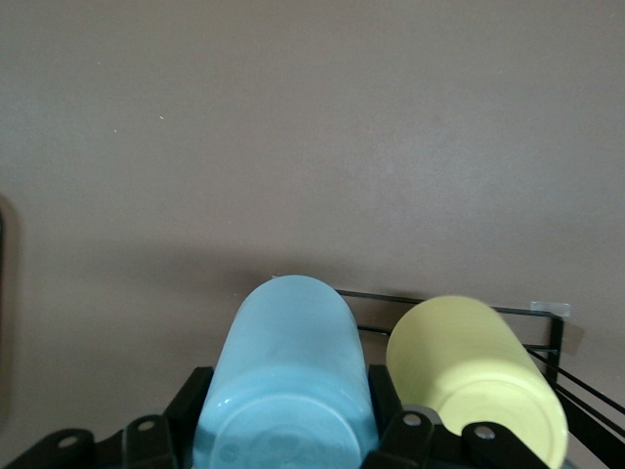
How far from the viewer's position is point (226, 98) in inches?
11.88

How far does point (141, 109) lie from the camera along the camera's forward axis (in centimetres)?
30.5

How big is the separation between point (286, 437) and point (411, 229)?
0.718 ft

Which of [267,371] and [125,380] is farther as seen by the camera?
[125,380]

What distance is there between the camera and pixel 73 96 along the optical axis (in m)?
0.306

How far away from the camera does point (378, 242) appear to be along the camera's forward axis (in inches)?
12.01

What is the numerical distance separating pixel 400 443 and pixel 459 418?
2.85 inches

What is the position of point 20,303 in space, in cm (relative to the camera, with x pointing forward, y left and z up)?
(31.8, 25.1, -5.5)

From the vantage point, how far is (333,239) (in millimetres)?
306

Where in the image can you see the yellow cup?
[476, 377]

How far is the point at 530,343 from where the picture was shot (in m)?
0.306

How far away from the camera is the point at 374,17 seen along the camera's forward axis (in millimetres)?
294

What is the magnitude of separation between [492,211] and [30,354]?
1.322ft

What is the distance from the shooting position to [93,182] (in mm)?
310

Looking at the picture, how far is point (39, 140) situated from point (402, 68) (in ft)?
0.987

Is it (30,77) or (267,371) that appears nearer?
(267,371)

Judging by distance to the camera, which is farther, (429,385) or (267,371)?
(429,385)

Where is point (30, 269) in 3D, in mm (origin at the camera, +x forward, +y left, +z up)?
(316, 240, -26)

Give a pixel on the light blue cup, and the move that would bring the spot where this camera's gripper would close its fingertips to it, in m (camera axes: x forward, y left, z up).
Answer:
(286,371), offset (-0.044, -0.001, 0.020)
